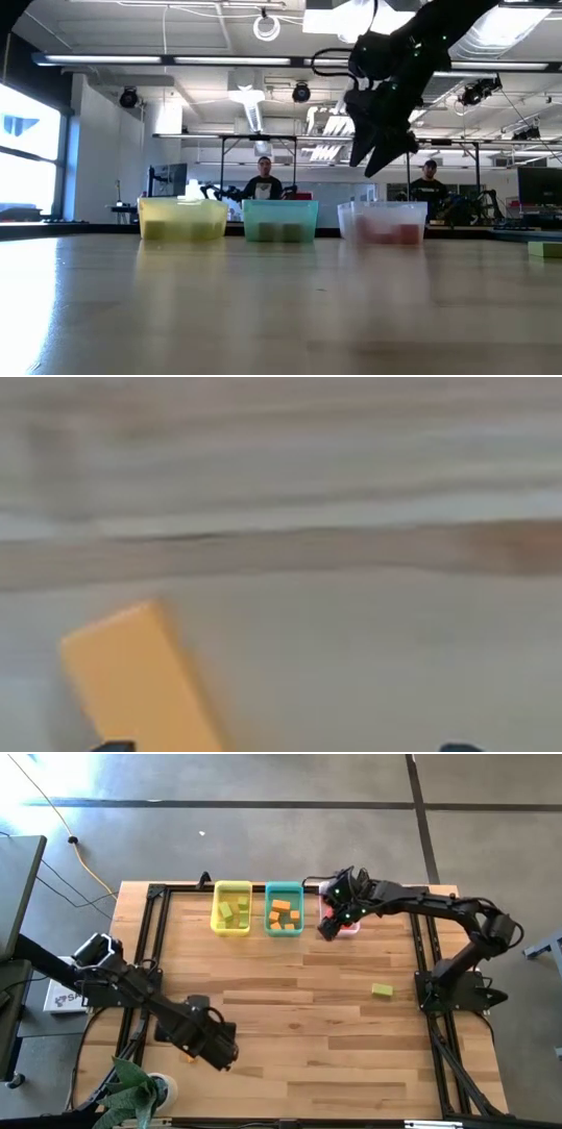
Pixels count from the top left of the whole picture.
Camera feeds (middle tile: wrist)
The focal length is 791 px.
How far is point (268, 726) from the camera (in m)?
0.239
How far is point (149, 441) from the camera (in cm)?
22.5
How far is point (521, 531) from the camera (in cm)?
21.6
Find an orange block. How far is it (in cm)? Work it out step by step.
Position in the image: (149, 706)
Opposite edges: (98, 739), (202, 686)
Size in the image = √((202 - 98)² + (739 - 686)²) = 117 px
Actual size ≈ 3.6 cm
Distance from the camera = focal length × actual size / size in the image = 791 × 3.6 / 117 = 24.3 cm
